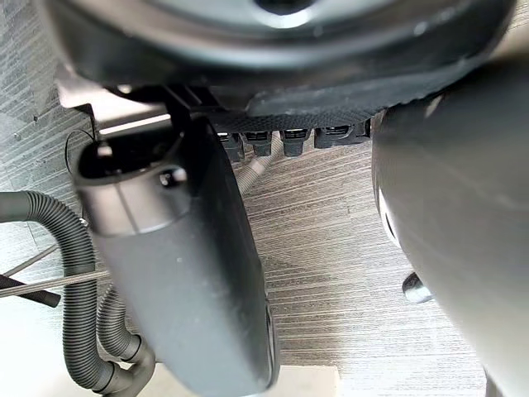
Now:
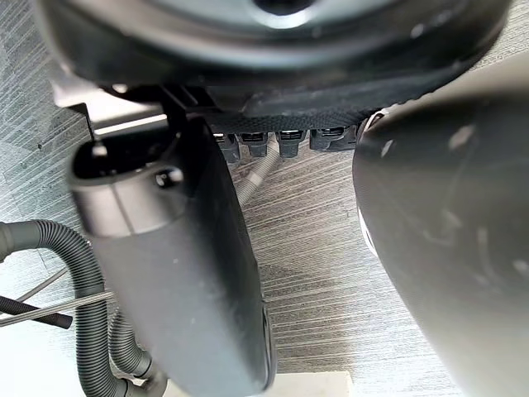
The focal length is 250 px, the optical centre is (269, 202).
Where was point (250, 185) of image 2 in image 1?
[252, 173]
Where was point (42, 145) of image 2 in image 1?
[38, 117]
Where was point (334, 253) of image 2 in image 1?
[331, 248]
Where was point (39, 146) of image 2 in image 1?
[34, 119]
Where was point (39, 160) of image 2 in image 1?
[34, 132]
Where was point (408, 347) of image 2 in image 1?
[398, 347]
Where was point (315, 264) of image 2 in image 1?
[311, 258]
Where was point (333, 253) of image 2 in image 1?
[331, 248]
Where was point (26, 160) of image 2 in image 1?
[20, 132]
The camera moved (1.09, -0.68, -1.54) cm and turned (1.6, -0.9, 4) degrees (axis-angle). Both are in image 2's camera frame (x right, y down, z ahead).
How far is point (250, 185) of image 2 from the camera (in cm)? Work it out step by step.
Same point in image 1: (252, 173)
Lens distortion: small
Corrected for the turn = (252, 173) rotated by (-1.6, 0.9, -4) degrees = (254, 181)
Shift in x = 254 - 250 = 4 px, too small to triangulate
Depth: about 61.9 cm
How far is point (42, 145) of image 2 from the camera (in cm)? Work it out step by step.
Same point in image 1: (38, 117)
Lens distortion: small
Corrected for the turn = (38, 117) rotated by (-1.6, 0.9, -4) degrees = (42, 142)
Shift in y = 142 - 145 = -3 px, too small to triangulate
Depth: about 84.7 cm
